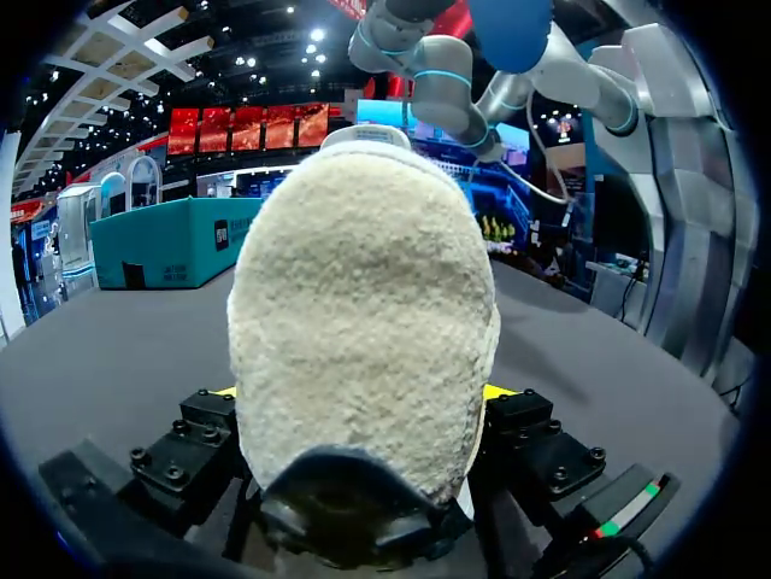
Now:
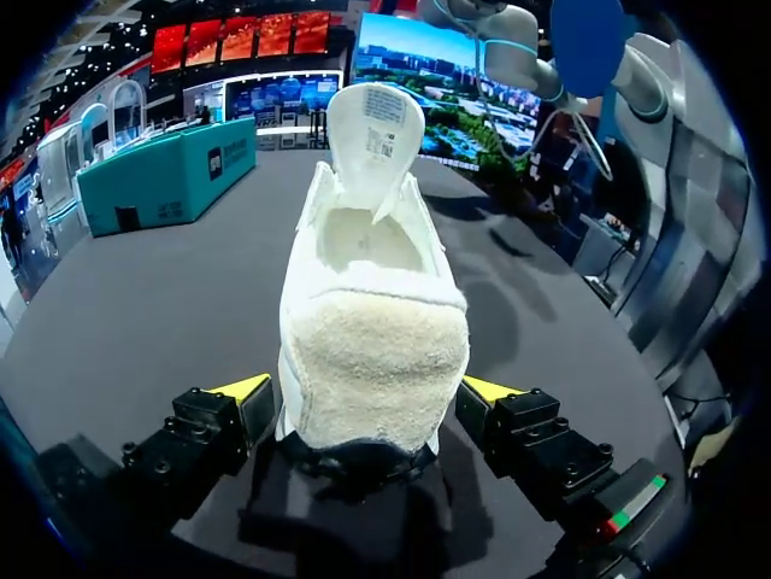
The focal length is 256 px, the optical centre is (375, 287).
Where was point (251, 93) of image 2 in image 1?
[260, 186]
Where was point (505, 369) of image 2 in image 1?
hidden
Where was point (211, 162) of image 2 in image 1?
[217, 232]
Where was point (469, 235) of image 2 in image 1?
hidden
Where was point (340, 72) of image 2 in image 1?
hidden
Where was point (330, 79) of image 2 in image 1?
hidden
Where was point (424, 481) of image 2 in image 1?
[450, 550]
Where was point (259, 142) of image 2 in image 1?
hidden
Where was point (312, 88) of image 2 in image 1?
hidden
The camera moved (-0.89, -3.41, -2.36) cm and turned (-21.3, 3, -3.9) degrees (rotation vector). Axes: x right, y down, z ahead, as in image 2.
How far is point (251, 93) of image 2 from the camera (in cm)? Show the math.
Same point in image 1: (260, 186)
Lens distortion: too large to triangulate
Depth: about 416.5 cm
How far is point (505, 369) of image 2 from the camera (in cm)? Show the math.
Same point in image 1: hidden, so can't triangulate
Depth: about 17.8 cm
